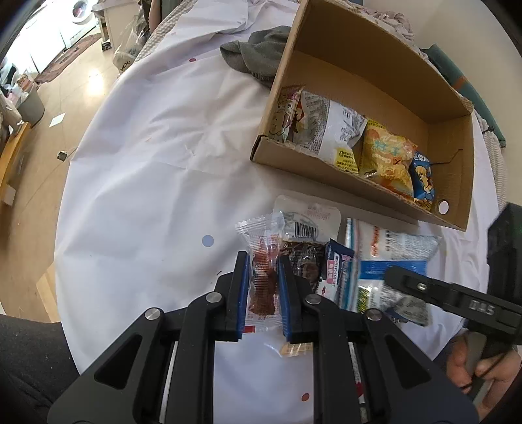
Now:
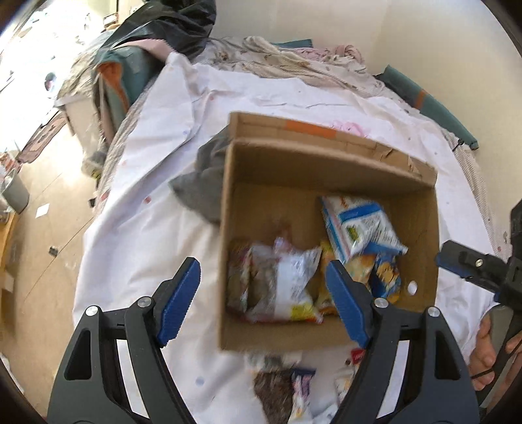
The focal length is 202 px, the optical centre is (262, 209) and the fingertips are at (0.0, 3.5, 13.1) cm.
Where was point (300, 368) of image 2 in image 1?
[337, 247]
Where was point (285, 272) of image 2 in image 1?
[336, 114]
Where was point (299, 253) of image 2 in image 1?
[349, 108]
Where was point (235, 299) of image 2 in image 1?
[275, 133]
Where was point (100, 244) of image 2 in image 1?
[131, 85]
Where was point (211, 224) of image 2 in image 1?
[259, 82]
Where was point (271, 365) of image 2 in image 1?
[303, 235]
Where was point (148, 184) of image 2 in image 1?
[194, 51]
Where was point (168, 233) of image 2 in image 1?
[211, 82]
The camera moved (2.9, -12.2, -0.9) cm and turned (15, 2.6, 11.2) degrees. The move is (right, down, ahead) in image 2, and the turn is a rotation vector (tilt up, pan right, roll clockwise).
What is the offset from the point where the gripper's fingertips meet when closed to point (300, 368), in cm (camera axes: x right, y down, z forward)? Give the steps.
In image 1: (337, 247)
Lens distortion: too large to triangulate
Depth by eye ≈ 17.7 cm
Right of the camera ≈ 4.5 cm
Down from the camera ≈ 18.6 cm
Offset = (right, down, depth) - fingertips = (4.5, 18.6, 17.7) - (0.0, 3.5, 13.1) = (4.5, 15.1, 4.6) cm
Would the fingertips close on that exact spot? no
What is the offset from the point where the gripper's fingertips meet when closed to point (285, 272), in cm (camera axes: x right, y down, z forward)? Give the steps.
In image 1: (336, 114)
Lens distortion: too large to triangulate
Depth by eye ≈ 20.3 cm
Right of the camera ≈ 2.5 cm
Down from the camera ≈ 6.7 cm
Offset = (right, down, depth) - fingertips = (2.5, 6.7, 20.3) - (0.0, 3.5, 13.1) = (2.5, 3.2, 7.2) cm
Would the fingertips close on that exact spot? no
